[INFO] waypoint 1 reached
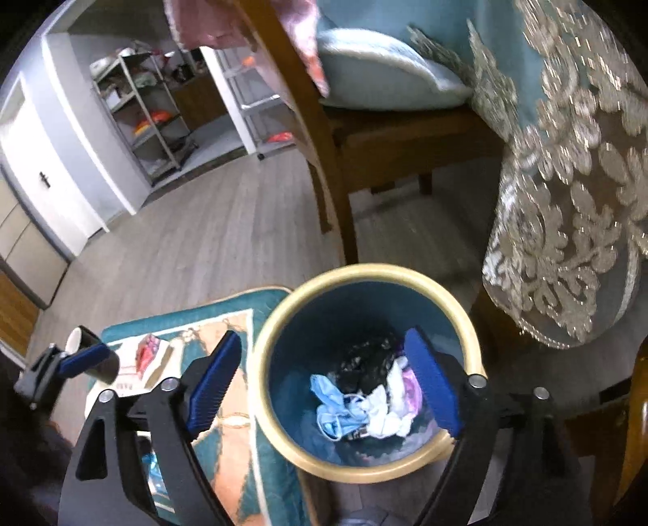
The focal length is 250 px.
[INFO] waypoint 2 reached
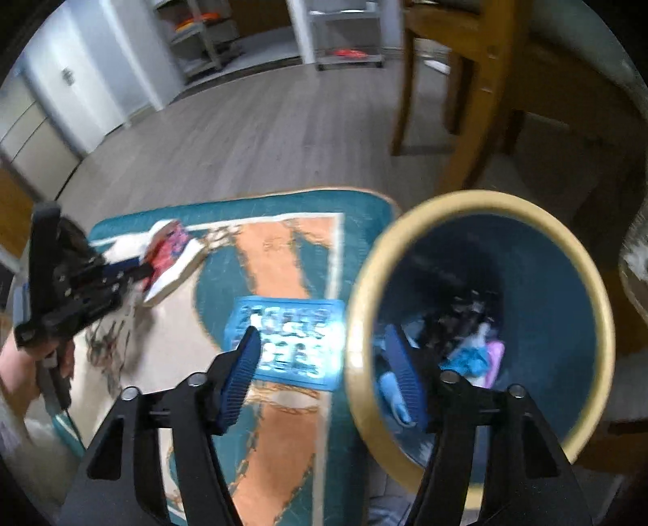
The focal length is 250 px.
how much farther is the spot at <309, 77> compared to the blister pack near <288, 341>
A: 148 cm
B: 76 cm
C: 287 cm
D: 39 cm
B
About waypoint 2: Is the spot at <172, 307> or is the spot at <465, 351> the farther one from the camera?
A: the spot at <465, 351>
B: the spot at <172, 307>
A
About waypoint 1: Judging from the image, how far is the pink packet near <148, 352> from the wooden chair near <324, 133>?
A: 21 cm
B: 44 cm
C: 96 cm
B
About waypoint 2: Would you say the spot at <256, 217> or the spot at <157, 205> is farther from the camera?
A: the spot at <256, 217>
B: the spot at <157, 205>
B
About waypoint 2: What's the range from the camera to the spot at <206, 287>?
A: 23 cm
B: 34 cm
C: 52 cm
A
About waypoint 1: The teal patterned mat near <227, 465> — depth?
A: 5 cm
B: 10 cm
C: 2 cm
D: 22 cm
D
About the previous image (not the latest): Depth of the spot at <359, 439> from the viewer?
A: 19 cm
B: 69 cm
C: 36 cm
C
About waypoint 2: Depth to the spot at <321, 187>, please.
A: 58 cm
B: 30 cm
A
